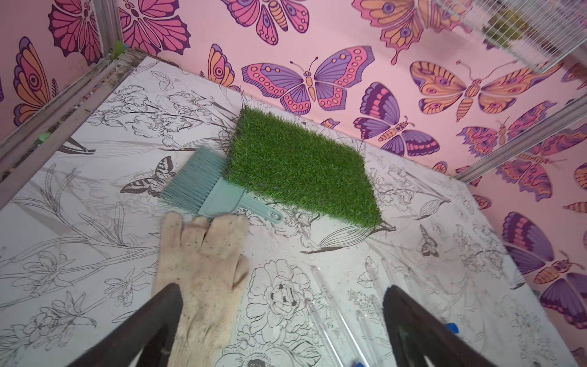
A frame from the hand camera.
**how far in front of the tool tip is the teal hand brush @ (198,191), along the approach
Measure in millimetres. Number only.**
231

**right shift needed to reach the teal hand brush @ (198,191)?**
no

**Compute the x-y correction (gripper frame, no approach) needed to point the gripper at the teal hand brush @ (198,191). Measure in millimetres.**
left 139 / down 81

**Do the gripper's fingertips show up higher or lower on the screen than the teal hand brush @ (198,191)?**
lower

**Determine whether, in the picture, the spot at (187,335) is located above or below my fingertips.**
below

